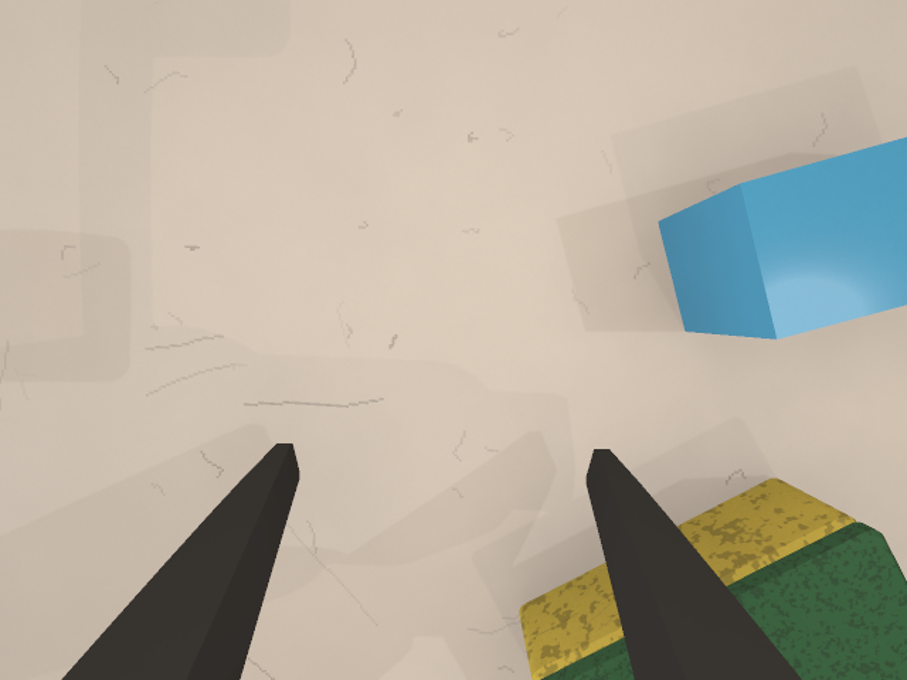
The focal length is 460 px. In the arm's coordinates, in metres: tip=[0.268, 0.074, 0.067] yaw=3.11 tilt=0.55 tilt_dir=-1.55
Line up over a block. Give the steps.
Block: at (794, 247)
Going straight down, the gripper lands at: (445, 444)
Gap right in the image ~ 0.071 m
Gap up in the image ~ 0.053 m
Image right, in the arm's axes = (cos(yaw), sin(yaw)) = (cos(3.11), sin(3.11)) = (-1.000, 0.032)
Image up, in the arm's axes = (-sin(yaw), cos(yaw)) = (-0.032, -1.000)
Move = gap right * image right + gap up * image up = 0.071 * (-1.000, 0.032) + 0.053 * (-0.032, -1.000) = (-0.073, -0.051) m
New position = tip + move = (0.268, 0.074) + (-0.073, -0.051) = (0.195, 0.023) m
Distance to move = sqrt((-0.073)**2 + (-0.051)**2) = 0.089 m
Lined up before the move (within 0.02 m)? 0.089 >= 0.02, so no
